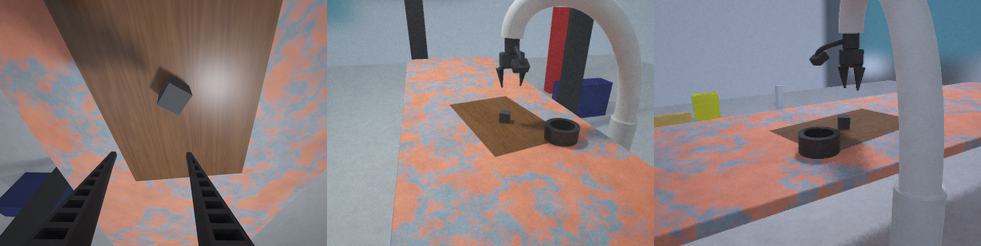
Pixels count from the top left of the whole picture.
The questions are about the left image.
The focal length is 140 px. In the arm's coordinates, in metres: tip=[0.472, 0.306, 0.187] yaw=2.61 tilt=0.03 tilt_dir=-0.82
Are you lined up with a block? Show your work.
Block: at (174, 95)
Where the gripper would land: (159, 96)
Offset right in the image ≈ 0.022 m
Offset up in the image ≈ 0.018 m
Image right, in the arm's axes = (cos(yaw), sin(yaw)) = (cos(2.61), sin(2.61)) = (-0.862, 0.507)
Image up, in the arm's axes = (-sin(yaw), cos(yaw)) = (-0.507, -0.862)
Move = offset right · image right + offset up · image up = 0.022 · (-0.862, 0.507) + 0.018 · (-0.507, -0.862) = (-0.028, -0.004) m
New position = tip + move = (0.472, 0.306) + (-0.028, -0.004) = (0.444, 0.302) m
Length of the move = √((-0.028)² + (-0.004)²) = 0.028 m
Lined up (within 0.02 m)? 0.028 ≥ 0.02, so no
